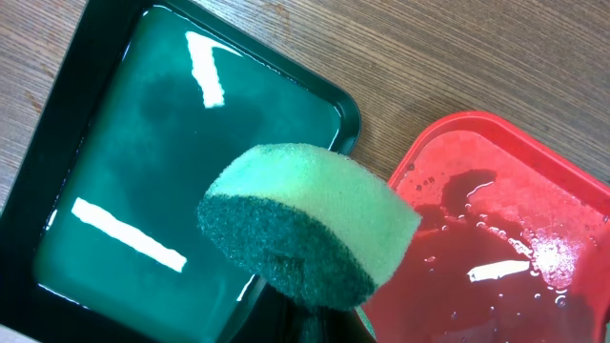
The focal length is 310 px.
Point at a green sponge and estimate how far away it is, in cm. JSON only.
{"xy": [303, 217], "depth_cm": 6.3}
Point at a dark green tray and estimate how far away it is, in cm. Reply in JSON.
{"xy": [174, 93], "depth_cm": 23.4}
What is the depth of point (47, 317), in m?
0.25
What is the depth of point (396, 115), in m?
0.24
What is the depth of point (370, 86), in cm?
23.6
